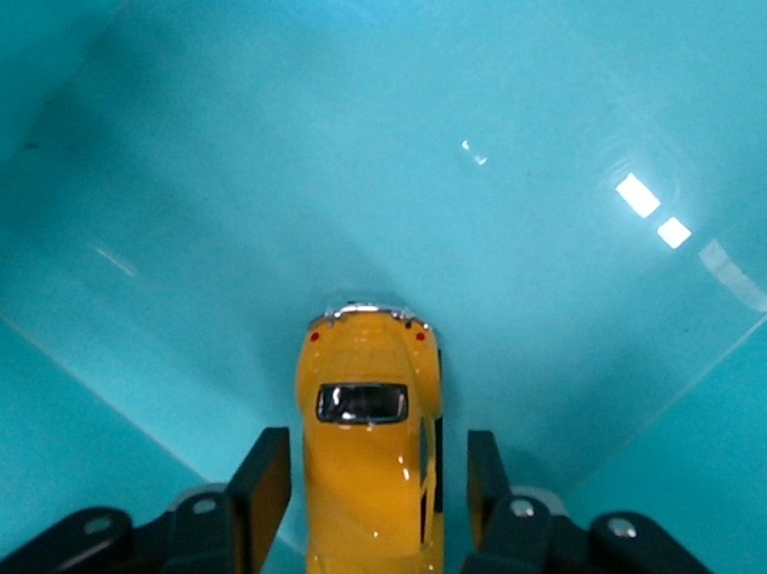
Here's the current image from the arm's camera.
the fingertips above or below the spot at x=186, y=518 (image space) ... above
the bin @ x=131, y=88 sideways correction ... left 0.077 meters
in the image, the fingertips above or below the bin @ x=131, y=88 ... below
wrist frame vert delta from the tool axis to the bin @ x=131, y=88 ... up 0.112 meters
